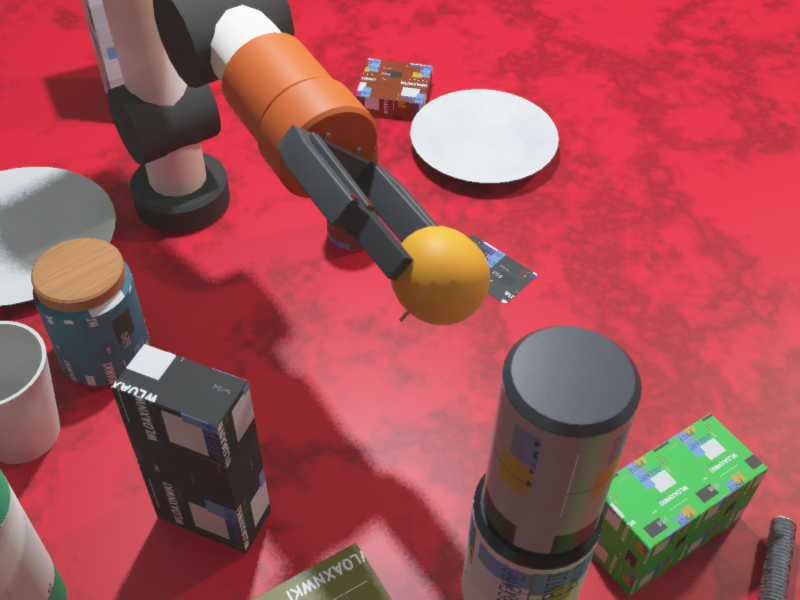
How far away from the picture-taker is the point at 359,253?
978 mm

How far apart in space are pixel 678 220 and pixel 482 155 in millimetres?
227

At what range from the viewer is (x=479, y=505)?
0.539m

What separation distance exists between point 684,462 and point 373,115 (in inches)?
22.94

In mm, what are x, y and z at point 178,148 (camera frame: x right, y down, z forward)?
(-218, -149, 935)

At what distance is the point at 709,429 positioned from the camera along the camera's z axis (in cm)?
74.5

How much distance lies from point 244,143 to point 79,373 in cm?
36.5

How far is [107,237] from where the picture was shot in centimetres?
96.1

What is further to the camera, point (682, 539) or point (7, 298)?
point (7, 298)

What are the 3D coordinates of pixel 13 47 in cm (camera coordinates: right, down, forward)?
(-49.3, -32.2, 121.3)

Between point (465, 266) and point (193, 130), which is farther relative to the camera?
point (193, 130)

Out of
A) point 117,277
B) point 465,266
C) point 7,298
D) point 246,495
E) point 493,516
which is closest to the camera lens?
point 493,516

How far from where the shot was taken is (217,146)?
1088 millimetres

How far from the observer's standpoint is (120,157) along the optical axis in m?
1.073

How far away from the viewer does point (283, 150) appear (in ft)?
2.012

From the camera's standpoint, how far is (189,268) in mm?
960

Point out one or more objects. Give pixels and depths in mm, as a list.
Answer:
- plate (484, 136): 1101 mm

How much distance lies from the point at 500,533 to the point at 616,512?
206mm
